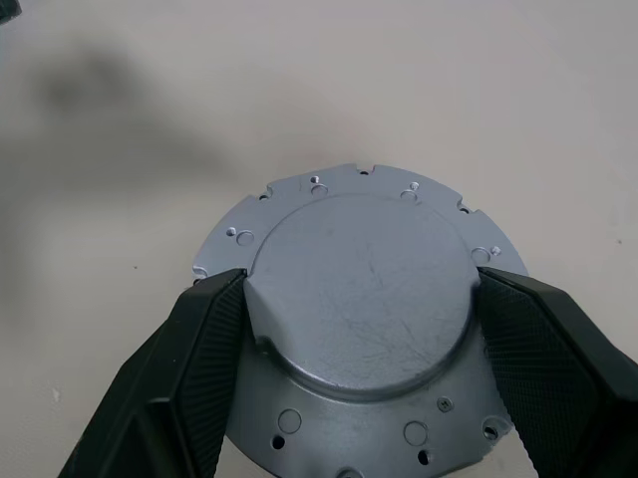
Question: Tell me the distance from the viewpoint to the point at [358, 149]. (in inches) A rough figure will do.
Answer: roughly 7 in

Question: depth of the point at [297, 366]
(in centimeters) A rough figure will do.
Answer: roughly 8 cm

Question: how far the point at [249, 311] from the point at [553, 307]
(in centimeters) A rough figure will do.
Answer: roughly 6 cm

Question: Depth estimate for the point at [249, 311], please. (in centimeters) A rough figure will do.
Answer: roughly 9 cm

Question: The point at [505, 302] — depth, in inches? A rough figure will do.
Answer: roughly 3 in

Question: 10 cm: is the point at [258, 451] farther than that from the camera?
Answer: no

